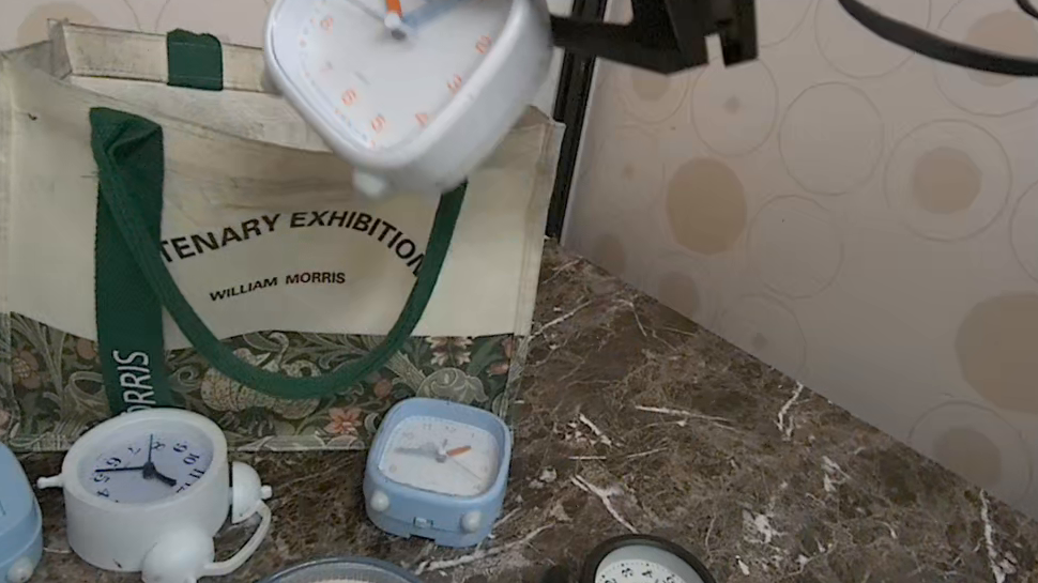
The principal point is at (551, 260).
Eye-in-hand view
<question>The camera defines the axes x right, y forward, z up. What's the position of the pale grey-blue alarm clock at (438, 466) relative to it in cm?</question>
<answer>(-7.1, 47.2, -12.2)</answer>
